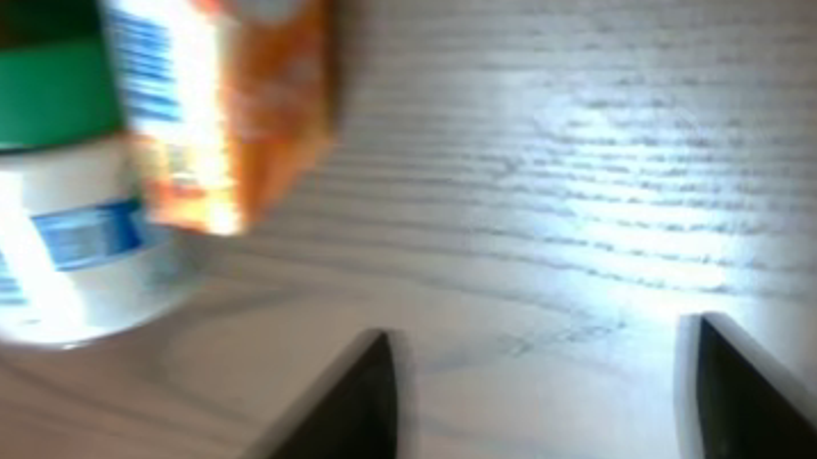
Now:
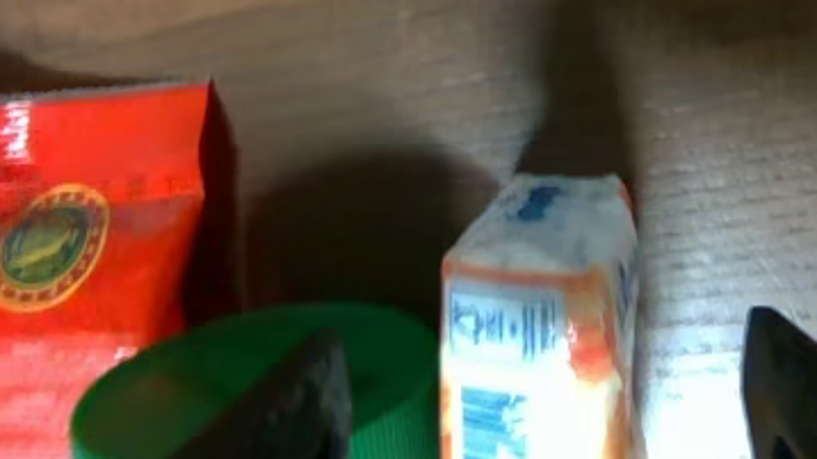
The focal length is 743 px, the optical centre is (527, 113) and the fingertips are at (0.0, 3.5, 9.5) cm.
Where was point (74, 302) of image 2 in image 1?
out of view
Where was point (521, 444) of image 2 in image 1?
[163, 55]
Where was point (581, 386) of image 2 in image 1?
[199, 20]
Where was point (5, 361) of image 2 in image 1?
out of view
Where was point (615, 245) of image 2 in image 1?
out of view
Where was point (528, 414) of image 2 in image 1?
[166, 35]
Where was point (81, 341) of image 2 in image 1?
out of view
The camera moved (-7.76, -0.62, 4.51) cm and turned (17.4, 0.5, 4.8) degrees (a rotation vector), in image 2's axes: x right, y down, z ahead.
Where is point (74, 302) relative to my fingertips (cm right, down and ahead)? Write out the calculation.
In image 1: out of view, so can't triangulate
Estimated depth ≈ 15.6 cm
Right of the camera = (x − centre x) × depth ÷ focal length = (74 − 527) × 15.6 ÷ 743 = -9.5 cm
Down from the camera = (y − centre y) × depth ÷ focal length = (302 − 113) × 15.6 ÷ 743 = 4.0 cm
Offset = (right, down, depth) − fingertips = (-9.5, 4.0, 15.6) − (0.0, 3.5, 9.5) = (-9.5, 0.5, 6.1) cm
Would closing now pinch that exact spot? no
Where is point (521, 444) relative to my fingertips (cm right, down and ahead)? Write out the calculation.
In image 1: (163, 55)
Lens distortion: small
Without the rotation = (163, 55) rotated by (-17.4, -0.5, -4.8) degrees = (150, 316)
Parallax in x = 150 − 521 = -371 px
Pixels from centre = 150 − 527 = -377 px
Depth = (focal length × move right − pixels from centre × move ahead) ÷ parallax = (743 × (-7.76) − (-377) × 4.51) ÷ (-371) = (-5765.68 − (-1700.27)) ÷ (-371) = -4065.41 ÷ (-371) = 11.0 cm
Right of the camera = (x − centre x) × depth ÷ focal length = (521 − 527) × 11.0 ÷ 743 = -0.1 cm
Down from the camera = (y − centre y) × depth ÷ focal length = (444 − 113) × 11.0 ÷ 743 = 4.9 cm
Offset = (right, down, depth) − fingertips = (-0.1, 4.9, 11.0) − (0.0, 3.5, 9.5) = (-0.1, 1.4, 1.5) cm
Would closing now pinch that exact spot? no
